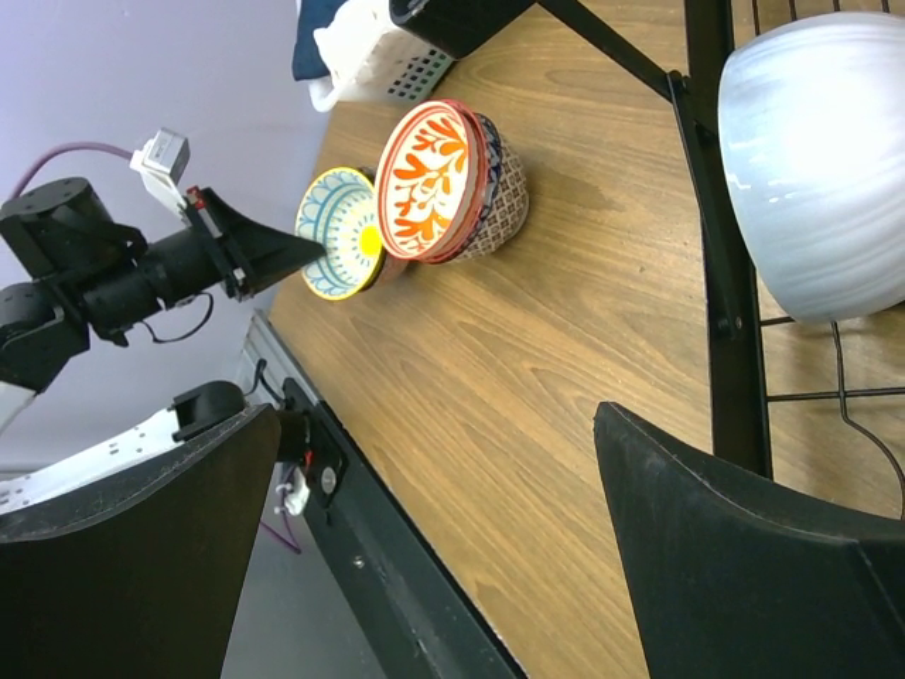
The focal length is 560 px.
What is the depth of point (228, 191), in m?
0.77
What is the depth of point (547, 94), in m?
0.44
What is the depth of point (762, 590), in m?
0.07
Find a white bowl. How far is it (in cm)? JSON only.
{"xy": [812, 92], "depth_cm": 17.5}
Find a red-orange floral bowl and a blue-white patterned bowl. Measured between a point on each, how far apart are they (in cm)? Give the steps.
Red-orange floral bowl: pixel (431, 173), depth: about 44.9 cm
Blue-white patterned bowl: pixel (337, 211), depth: about 54.6 cm
Difference in the image plane: about 9.8 cm
Depth difference = 54.6 - 44.9 = 9.7 cm
Distance = sqrt(difference in the image plane^2 + depth difference^2) = sqrt(9.8^2 + 9.7^2) = 13.8 cm
